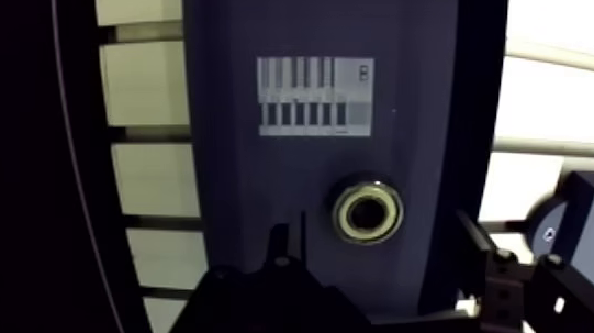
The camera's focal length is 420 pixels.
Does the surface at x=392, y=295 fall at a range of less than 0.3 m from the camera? yes
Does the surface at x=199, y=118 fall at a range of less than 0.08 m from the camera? no
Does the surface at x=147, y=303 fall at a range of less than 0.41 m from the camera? yes
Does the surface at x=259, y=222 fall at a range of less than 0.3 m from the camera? yes
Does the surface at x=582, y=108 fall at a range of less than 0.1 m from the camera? no
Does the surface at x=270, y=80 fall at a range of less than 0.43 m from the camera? yes
